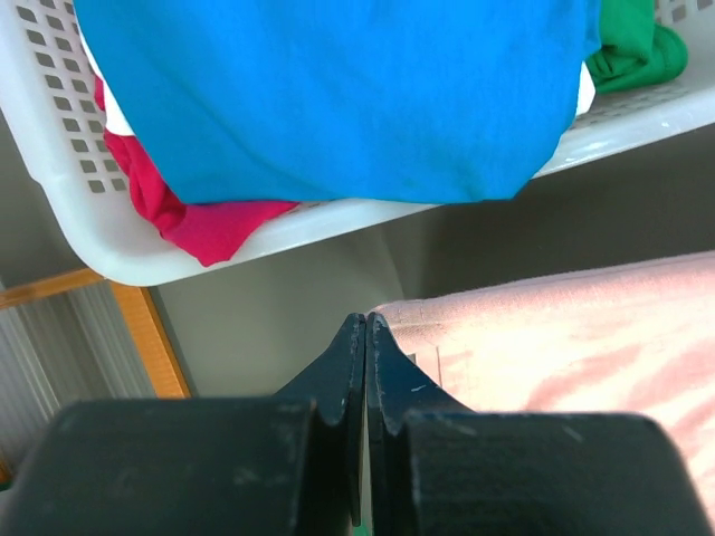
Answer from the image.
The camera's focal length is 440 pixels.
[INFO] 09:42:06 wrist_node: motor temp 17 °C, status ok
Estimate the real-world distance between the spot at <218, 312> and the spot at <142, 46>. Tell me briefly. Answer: approx 18.7 centimetres
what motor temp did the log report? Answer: 17 °C
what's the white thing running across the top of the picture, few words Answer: plastic laundry basket
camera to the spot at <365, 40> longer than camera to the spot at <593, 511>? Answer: Yes.
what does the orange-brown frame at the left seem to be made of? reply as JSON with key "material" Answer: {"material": "wood"}
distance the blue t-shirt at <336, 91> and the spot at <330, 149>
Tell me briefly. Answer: Straight line: 2.3 centimetres.
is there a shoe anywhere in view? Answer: No, there's no shoe in view.
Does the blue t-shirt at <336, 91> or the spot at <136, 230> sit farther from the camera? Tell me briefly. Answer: the spot at <136, 230>
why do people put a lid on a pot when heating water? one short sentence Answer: It traps heat so the water boils faster.
